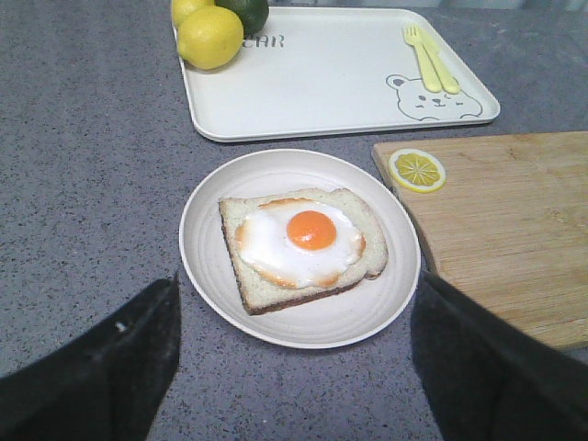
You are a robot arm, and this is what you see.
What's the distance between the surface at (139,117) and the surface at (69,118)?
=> Approximately 6.6 cm
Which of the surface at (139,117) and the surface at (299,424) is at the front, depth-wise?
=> The surface at (299,424)
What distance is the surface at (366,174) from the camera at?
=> Approximately 42.7 cm
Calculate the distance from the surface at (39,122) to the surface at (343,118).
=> Approximately 31.9 cm
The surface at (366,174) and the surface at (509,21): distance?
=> Approximately 52.2 cm
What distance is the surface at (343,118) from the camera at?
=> Approximately 53.1 cm
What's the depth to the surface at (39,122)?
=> Approximately 44.4 cm
